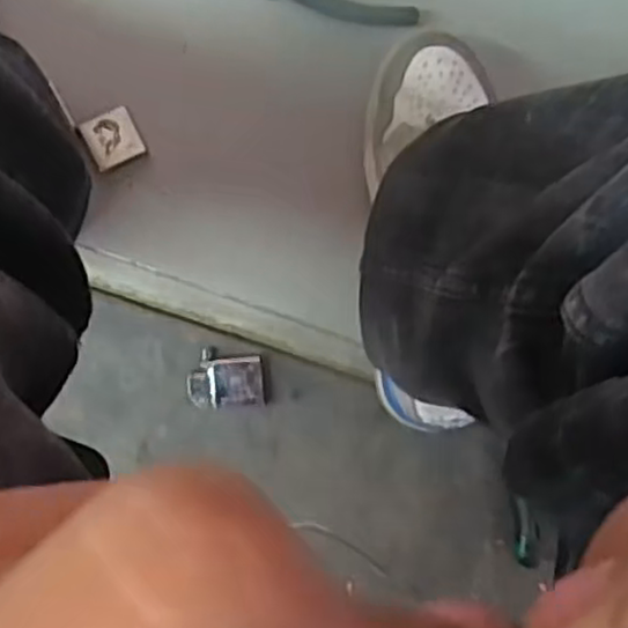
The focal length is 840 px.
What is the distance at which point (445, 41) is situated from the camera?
1.933ft

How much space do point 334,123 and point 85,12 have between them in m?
0.20

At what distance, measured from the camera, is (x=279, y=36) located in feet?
2.05

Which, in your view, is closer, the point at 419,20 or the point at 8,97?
the point at 8,97

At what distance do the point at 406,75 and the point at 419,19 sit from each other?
0.08 m

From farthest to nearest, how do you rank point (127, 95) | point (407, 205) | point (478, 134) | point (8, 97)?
point (127, 95) → point (407, 205) → point (478, 134) → point (8, 97)

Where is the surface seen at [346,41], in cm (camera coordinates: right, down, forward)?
(2.4, -20.5, 63.0)

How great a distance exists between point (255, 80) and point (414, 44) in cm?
12.2

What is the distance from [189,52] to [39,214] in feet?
1.51

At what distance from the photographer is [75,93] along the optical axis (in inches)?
23.67

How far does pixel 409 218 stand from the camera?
0.45 metres

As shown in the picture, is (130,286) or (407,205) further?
(130,286)

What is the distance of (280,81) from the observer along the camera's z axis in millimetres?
630

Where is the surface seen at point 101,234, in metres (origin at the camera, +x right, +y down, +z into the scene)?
(-0.155, -0.058, 0.610)

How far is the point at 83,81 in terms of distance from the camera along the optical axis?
60.4 cm

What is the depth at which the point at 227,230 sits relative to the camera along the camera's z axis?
0.64 metres

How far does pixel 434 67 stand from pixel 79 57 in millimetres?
254

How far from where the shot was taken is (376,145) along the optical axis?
596 mm

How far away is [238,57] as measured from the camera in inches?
24.54

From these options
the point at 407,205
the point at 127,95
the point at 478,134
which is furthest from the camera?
the point at 127,95

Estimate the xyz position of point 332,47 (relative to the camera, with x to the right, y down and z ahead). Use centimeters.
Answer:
(1.4, -20.0, 63.1)

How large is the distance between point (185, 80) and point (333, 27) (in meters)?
0.12

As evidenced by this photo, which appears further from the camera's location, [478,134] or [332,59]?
[332,59]
